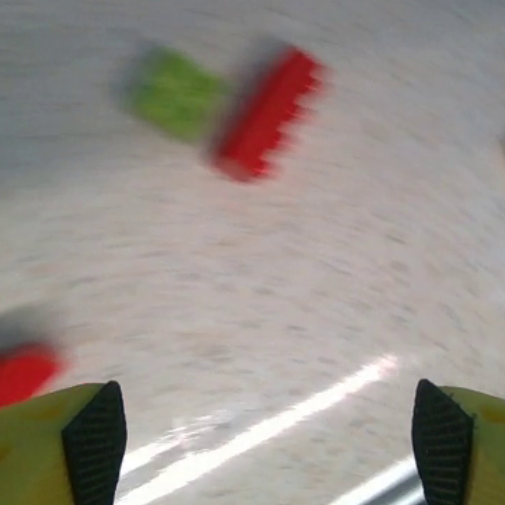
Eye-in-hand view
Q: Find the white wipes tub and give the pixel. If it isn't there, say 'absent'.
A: absent
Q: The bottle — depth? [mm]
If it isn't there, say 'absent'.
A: absent
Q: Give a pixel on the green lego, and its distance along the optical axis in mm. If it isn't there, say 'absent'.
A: (x=174, y=91), 243 millimetres
